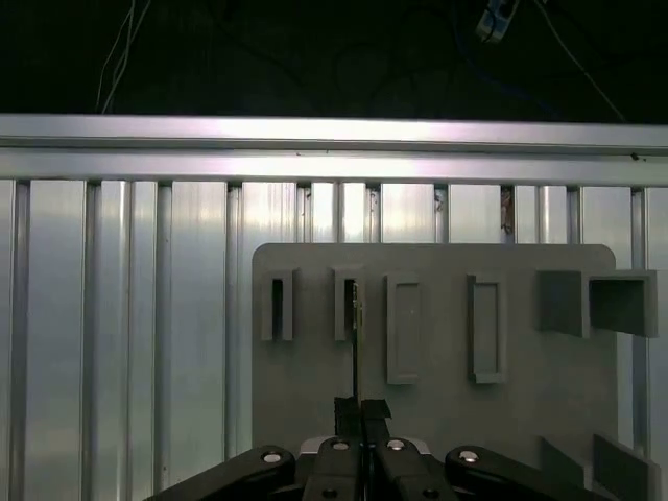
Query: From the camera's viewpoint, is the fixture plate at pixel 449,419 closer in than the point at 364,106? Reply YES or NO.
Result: YES
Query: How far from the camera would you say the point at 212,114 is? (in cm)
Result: About 106.4 centimetres
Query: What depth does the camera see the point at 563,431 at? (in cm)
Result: About 23.1 centimetres
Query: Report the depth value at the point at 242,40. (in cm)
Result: About 107.0 centimetres
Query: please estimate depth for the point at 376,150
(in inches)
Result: About 9.6 inches
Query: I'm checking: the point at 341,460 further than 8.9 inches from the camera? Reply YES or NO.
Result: NO
